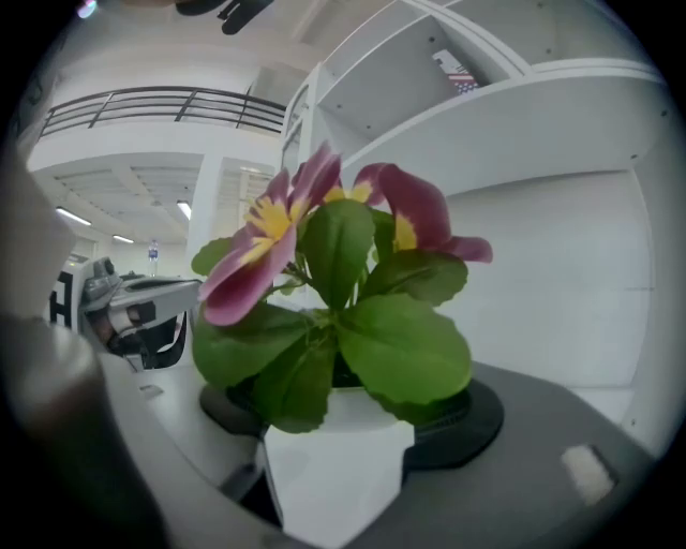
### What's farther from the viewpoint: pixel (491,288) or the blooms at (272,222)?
pixel (491,288)

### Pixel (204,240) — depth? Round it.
approximately 125 centimeters

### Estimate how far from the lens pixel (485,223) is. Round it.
approximately 29 centimeters

